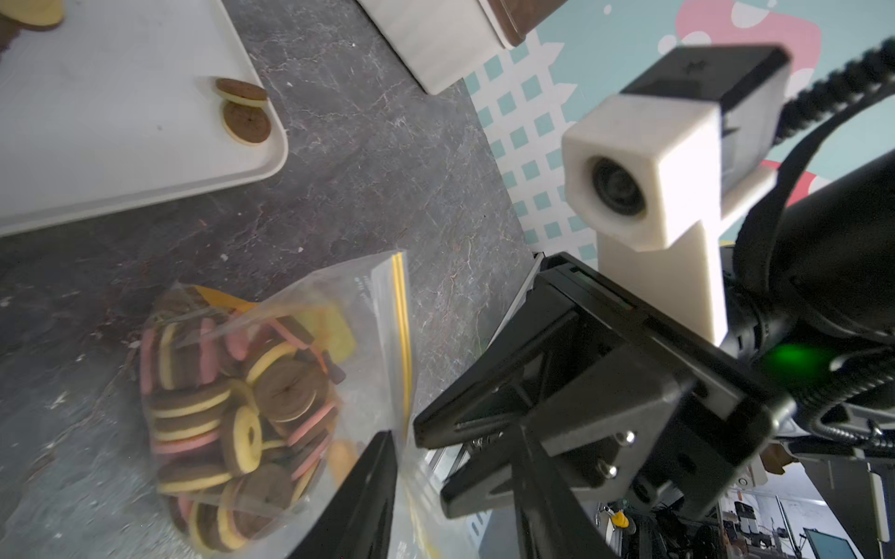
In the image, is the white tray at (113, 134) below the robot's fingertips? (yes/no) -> No.
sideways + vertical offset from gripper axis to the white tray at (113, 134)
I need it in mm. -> 193 to the left, then 72 up
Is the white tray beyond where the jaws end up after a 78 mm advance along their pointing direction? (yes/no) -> Yes.
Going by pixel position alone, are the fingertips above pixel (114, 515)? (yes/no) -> Yes.
